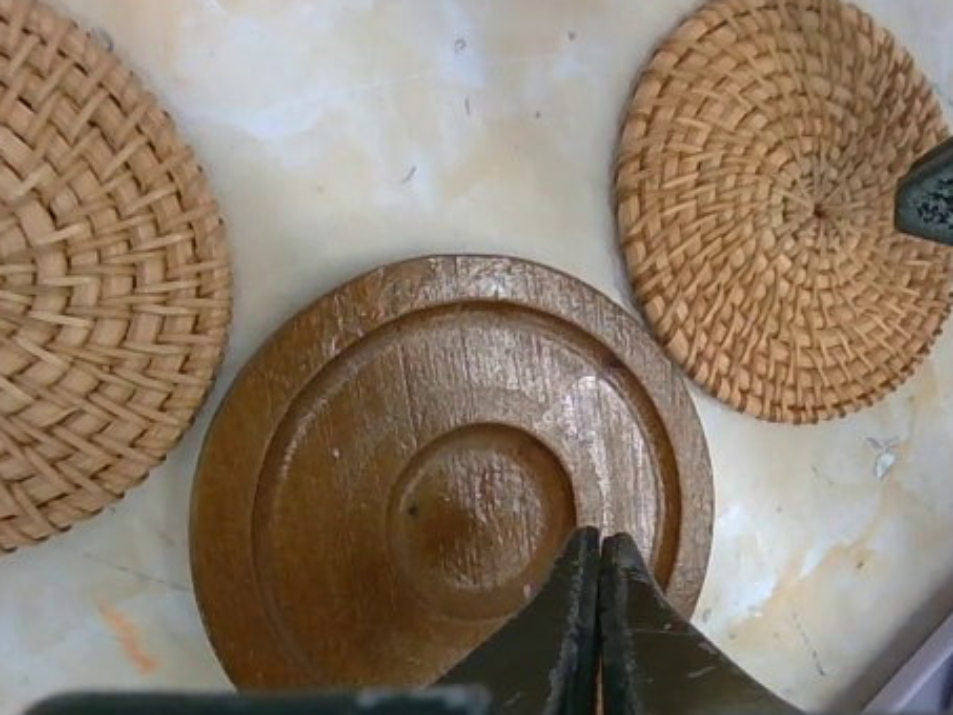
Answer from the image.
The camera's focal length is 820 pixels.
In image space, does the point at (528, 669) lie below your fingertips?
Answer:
Yes.
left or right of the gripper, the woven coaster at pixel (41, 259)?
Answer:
Left.
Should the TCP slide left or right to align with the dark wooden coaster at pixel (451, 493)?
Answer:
Left.
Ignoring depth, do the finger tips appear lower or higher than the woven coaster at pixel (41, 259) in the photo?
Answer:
Lower.
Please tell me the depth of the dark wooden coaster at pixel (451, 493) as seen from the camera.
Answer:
168 mm.
